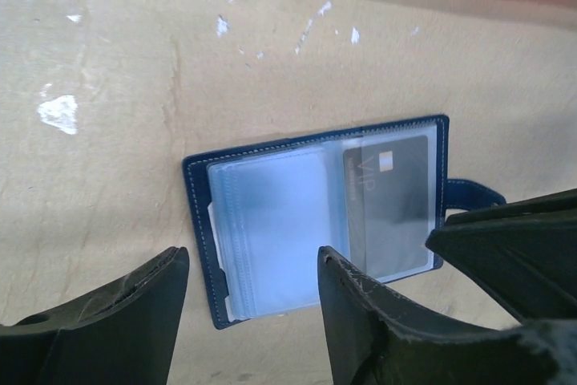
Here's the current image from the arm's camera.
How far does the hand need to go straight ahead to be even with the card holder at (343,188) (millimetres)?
The forward offset of the card holder at (343,188) from the gripper's fingertips along the gripper's axis is 54 mm.
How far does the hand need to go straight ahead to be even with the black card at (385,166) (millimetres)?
The forward offset of the black card at (385,166) from the gripper's fingertips along the gripper's axis is 67 mm.
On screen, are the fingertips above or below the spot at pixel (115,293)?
The fingertips appear above the spot at pixel (115,293) in the 2D image.
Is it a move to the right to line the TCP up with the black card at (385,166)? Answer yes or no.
yes
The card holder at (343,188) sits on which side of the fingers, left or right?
To line up with the card holder at (343,188), the gripper must shift right.
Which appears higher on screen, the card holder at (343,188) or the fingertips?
The card holder at (343,188) is higher in the image.
